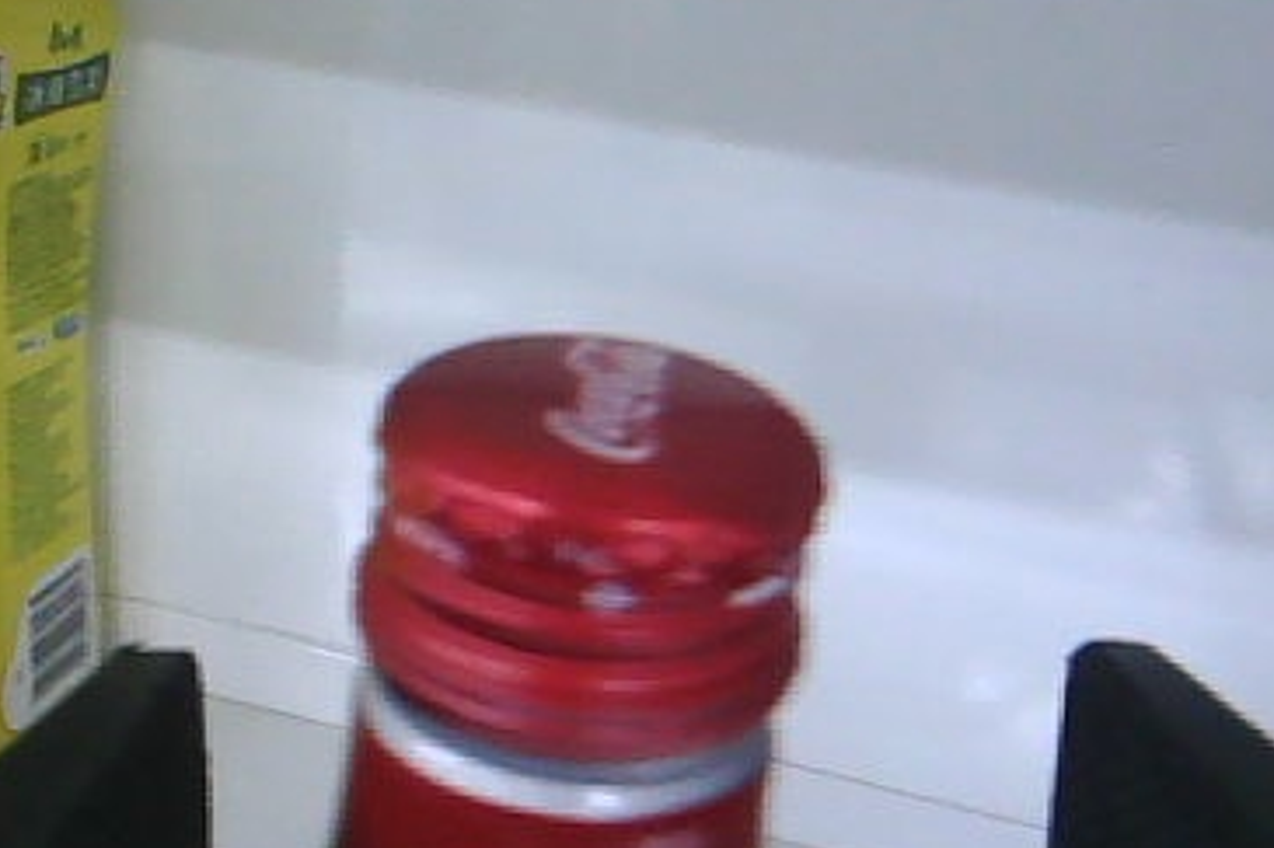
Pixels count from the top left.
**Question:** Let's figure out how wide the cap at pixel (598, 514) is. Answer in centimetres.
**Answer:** Looks like 2.4 cm.

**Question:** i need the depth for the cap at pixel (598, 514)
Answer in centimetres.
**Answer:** About 9.3 cm.

